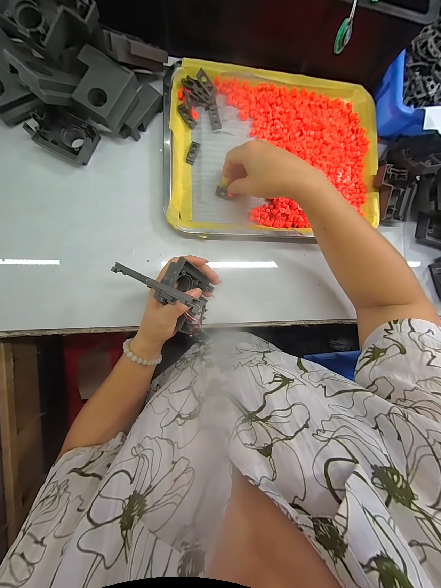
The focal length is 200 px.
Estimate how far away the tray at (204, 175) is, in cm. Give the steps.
Endpoints: (162, 150), (377, 150)
Actual size ≈ 34.1 cm
Size in the image = 377 - 162 = 215 px
Distance from the camera = focal length × actual size / size in the image = 200 × 34.1 / 215 = 31.7 cm
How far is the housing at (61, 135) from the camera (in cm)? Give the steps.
Endpoints: (31, 114), (95, 149)
Actual size ≈ 10.2 cm
Size in the image = √((95 - 31)² + (149 - 114)²) = 73 px
Distance from the camera = focal length × actual size / size in the image = 200 × 10.2 / 73 = 27.9 cm
